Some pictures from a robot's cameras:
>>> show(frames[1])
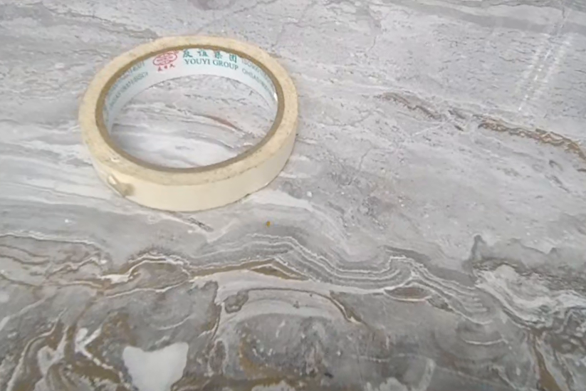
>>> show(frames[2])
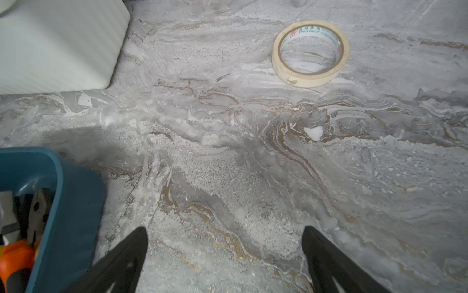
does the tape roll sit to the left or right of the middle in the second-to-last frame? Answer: left
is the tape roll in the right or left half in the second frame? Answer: right
